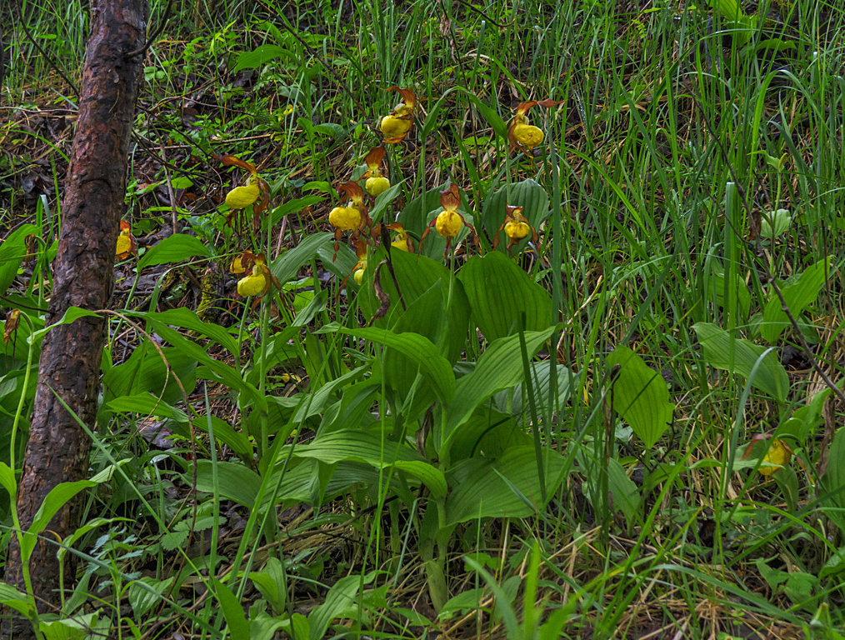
How long is the broad green leaf at (x=373, y=455) in actual size? 13.5 cm
Depth of the yellow lady's slipper orchid at (x=349, y=213) from the viewer? 86.4 cm
